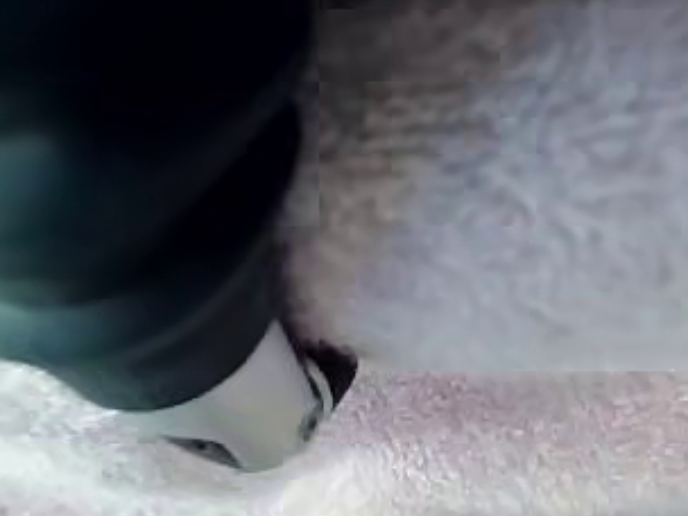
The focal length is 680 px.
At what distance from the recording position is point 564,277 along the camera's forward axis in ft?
0.324

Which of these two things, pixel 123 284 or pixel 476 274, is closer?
pixel 123 284

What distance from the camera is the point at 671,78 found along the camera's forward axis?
0.291 ft

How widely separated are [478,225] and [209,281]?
41 millimetres

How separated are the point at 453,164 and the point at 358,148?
0.013 m

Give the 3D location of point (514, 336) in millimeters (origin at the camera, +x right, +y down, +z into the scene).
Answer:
(27, 12, 105)

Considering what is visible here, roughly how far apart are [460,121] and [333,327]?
3.6 cm

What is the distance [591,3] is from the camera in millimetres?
88

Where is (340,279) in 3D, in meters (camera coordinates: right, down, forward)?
(0.000, 0.003, 0.102)

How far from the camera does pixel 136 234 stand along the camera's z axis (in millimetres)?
64

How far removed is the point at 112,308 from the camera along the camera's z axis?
0.229ft

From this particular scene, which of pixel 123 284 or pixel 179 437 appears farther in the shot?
pixel 179 437

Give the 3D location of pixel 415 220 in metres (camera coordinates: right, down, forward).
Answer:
(0.010, -0.005, 0.097)

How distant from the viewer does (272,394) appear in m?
0.096

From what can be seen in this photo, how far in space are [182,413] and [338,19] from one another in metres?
0.053

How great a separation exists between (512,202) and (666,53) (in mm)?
25

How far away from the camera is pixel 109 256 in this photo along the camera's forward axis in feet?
0.210

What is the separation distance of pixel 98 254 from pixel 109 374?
2.1 cm

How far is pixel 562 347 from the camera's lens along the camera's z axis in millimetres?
106

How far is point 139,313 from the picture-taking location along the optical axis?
2.81 inches
